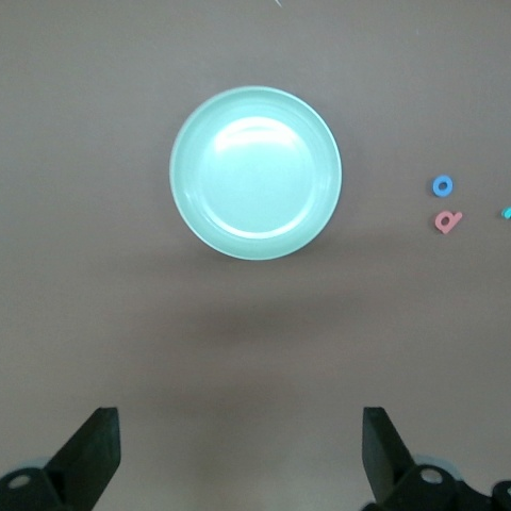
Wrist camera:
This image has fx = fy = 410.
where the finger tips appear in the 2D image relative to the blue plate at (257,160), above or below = below
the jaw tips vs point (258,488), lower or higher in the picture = higher
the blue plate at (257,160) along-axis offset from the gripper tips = 345 millimeters
